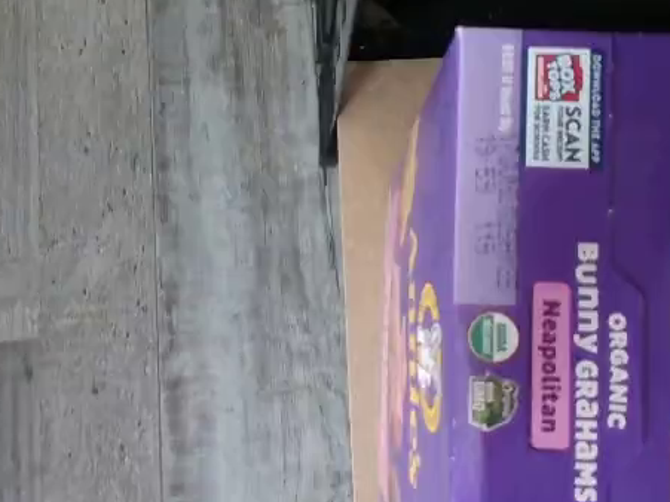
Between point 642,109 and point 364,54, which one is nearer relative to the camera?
point 642,109

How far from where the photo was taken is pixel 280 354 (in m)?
0.446

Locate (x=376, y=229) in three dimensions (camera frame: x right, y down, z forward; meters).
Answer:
(0.018, -0.009, 0.380)

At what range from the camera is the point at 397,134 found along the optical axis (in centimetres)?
38.7

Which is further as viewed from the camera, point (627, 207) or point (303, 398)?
point (303, 398)

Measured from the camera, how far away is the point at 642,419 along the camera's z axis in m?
0.174

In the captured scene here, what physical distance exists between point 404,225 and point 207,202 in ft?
0.689

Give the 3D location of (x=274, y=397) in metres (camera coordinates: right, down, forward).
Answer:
(-0.030, 0.072, 0.443)

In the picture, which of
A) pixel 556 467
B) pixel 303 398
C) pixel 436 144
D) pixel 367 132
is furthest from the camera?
pixel 303 398

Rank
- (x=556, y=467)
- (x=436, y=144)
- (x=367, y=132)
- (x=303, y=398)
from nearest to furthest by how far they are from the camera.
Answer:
(x=556, y=467)
(x=436, y=144)
(x=367, y=132)
(x=303, y=398)

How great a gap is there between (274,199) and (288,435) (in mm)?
118

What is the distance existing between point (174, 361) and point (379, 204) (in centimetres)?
13.7

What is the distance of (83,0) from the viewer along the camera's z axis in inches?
18.10

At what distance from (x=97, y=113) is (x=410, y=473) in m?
0.289

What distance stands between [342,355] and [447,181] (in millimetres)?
268

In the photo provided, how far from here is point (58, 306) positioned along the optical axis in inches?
17.36

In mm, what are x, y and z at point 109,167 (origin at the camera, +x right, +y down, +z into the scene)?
(-114, -42, 451)

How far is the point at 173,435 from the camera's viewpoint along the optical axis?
43.7cm

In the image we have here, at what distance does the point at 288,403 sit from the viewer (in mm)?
443

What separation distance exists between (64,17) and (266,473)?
25.2 centimetres

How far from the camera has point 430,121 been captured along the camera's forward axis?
221 millimetres

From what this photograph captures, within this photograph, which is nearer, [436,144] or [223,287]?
[436,144]

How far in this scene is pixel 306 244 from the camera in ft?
1.486
